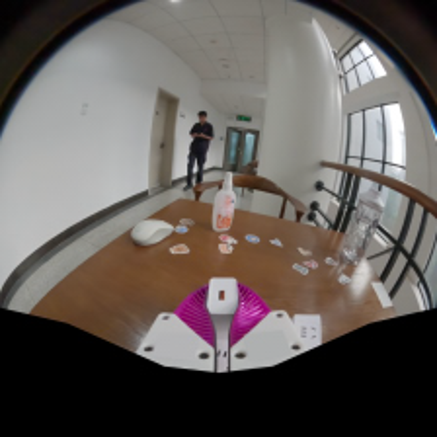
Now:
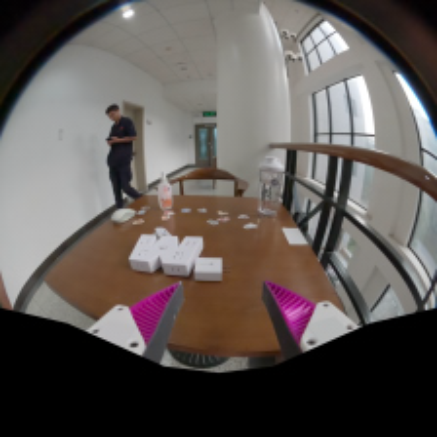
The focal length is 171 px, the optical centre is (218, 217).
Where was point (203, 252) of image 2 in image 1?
hidden
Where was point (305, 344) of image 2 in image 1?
on the gripper
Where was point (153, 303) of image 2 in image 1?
on the gripper
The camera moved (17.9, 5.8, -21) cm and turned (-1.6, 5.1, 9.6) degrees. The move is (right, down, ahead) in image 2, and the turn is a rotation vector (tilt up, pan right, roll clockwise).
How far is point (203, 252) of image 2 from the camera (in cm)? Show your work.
Same point in image 1: hidden, so can't triangulate
Estimated depth ~ 40.0 cm
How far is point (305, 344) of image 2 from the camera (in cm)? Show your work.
Same point in image 1: it moves with the camera, so can't triangulate
Estimated depth ~ 5.4 cm
